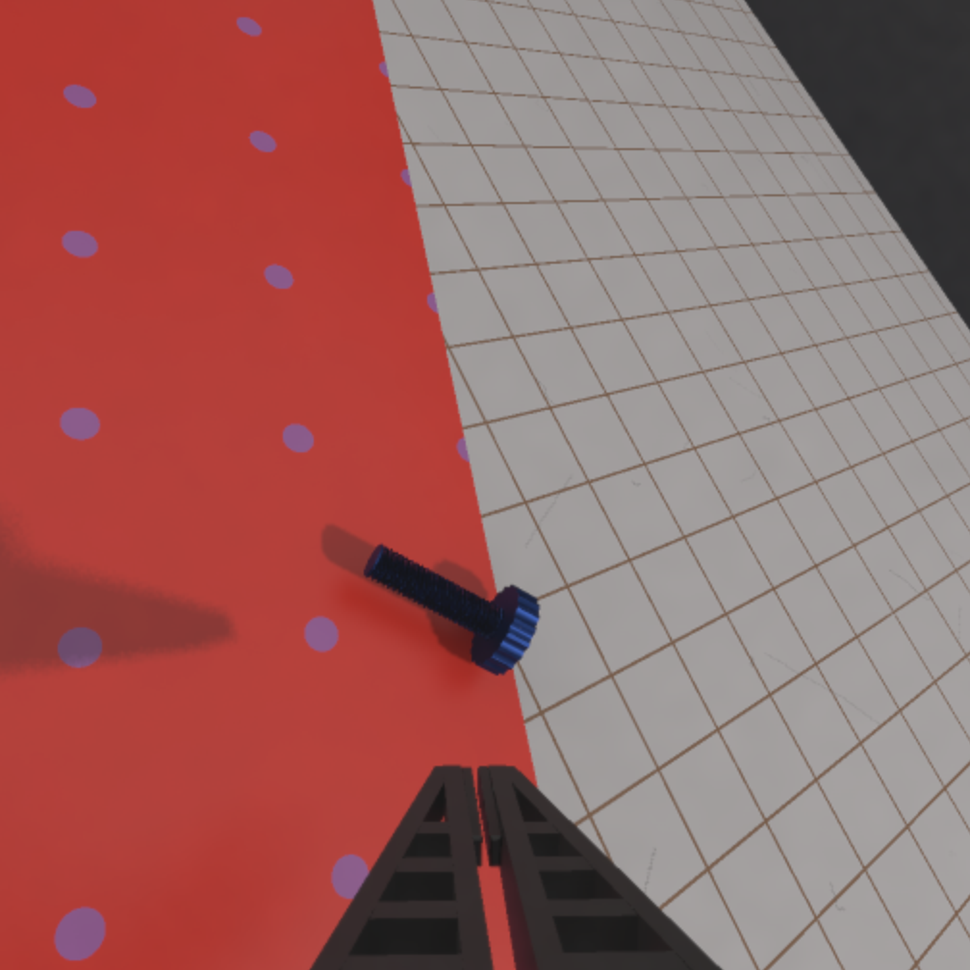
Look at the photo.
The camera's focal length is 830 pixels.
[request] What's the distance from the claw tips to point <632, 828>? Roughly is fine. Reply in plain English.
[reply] Point <632, 828> lies roughly 0.08 m from the fingertips.
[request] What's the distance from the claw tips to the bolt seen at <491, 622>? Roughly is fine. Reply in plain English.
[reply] The bolt seen at <491, 622> lies roughly 0.06 m from the fingertips.
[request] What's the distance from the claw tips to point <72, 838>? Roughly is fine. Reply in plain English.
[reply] Point <72, 838> lies roughly 0.07 m from the fingertips.
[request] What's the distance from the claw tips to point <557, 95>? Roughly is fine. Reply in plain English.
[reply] Point <557, 95> lies roughly 0.27 m from the fingertips.
